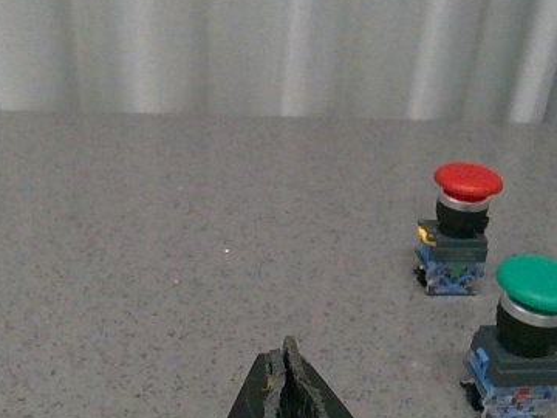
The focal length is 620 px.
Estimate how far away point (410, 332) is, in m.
0.352
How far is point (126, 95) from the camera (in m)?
0.686
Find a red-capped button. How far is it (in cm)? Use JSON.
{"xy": [472, 183], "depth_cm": 35.3}
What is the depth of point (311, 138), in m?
0.632
